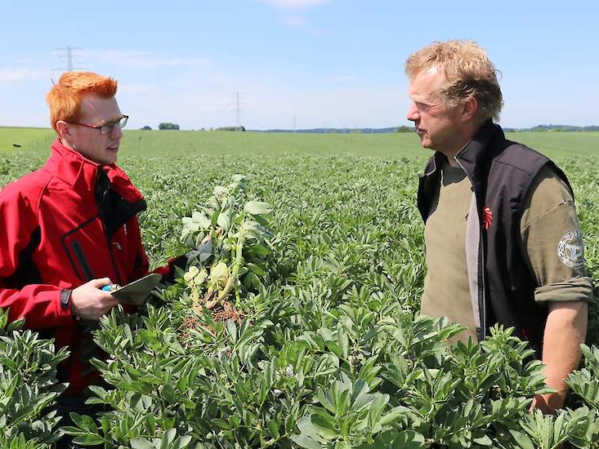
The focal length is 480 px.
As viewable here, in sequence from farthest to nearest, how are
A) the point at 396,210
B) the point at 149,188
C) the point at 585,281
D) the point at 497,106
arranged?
1. the point at 149,188
2. the point at 396,210
3. the point at 497,106
4. the point at 585,281

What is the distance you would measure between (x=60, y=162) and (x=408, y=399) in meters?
2.13

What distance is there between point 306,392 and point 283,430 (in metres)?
0.15

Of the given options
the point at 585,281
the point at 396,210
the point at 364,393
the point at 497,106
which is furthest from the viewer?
the point at 396,210

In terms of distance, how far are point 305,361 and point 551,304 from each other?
46.4 inches

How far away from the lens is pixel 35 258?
2.58 m

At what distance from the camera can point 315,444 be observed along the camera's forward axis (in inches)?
57.8

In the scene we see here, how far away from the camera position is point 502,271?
2353 millimetres

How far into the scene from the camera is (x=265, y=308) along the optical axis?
7.99 feet

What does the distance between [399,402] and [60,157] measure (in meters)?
2.13

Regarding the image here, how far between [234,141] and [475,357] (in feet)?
198

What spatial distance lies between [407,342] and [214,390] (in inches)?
30.1

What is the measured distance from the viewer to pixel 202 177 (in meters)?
12.3

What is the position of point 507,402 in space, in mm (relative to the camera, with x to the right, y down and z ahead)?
(745, 638, 1721)

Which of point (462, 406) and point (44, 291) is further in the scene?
point (44, 291)

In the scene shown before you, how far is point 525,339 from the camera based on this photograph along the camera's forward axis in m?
2.40

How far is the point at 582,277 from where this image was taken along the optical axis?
2.11 metres

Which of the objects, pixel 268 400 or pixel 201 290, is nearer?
pixel 268 400

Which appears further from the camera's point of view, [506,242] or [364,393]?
[506,242]

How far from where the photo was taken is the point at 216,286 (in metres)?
2.71

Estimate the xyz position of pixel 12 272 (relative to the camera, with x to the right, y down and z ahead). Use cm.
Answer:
(-147, 24, 250)

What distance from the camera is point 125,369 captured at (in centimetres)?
207

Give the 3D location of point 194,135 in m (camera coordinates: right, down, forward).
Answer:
(-15.44, -13.22, 71.79)
